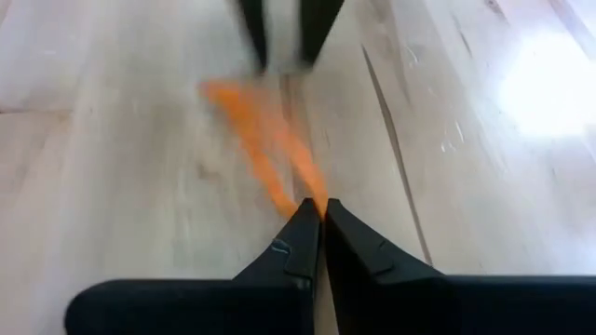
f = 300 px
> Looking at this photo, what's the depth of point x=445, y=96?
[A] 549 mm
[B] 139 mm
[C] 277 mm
B
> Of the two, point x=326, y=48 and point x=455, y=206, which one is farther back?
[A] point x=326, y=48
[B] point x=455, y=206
A
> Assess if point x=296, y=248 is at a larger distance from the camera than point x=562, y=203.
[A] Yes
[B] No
B
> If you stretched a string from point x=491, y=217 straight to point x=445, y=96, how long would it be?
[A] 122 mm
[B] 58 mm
B
